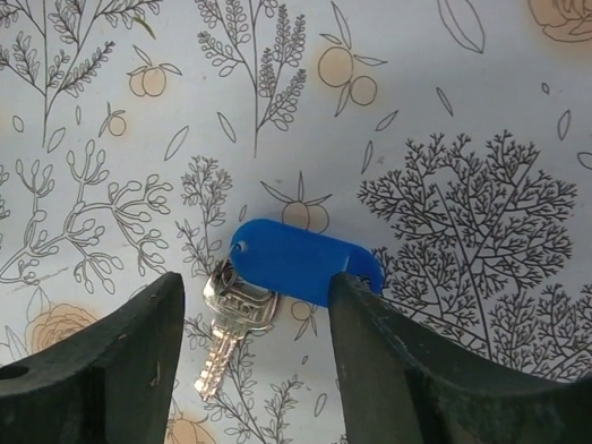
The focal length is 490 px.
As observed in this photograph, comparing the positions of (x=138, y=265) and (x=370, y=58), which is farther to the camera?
(x=138, y=265)

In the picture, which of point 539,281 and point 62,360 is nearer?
point 62,360

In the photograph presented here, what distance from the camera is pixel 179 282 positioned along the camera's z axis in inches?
5.29

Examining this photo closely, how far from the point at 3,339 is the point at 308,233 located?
0.441 ft

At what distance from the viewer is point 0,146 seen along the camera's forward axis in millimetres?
175

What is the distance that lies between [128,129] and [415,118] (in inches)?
3.71

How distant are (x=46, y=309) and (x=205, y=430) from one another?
3.01 inches

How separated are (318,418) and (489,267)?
0.07 m

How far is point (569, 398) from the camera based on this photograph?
0.133 feet

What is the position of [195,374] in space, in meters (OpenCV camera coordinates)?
(-0.036, 0.055, 0.173)

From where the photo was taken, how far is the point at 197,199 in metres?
0.16

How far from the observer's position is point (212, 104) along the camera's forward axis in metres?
0.16

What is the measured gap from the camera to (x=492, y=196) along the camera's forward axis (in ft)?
0.48

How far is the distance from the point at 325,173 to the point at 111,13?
90 mm

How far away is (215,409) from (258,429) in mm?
17

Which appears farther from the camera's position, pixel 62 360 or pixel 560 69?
pixel 560 69

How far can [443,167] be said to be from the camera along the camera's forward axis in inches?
5.76

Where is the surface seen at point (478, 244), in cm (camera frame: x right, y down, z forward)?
(5.3, 0.6, 14.8)

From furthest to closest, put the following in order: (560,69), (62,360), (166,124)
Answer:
(166,124) > (560,69) > (62,360)

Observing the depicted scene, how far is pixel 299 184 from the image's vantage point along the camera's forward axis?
155 millimetres

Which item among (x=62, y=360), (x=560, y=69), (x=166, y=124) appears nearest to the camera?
(x=62, y=360)

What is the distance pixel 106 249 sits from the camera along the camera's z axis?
0.17m

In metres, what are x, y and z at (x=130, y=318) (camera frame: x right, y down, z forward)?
(-0.034, 0.020, 0.099)
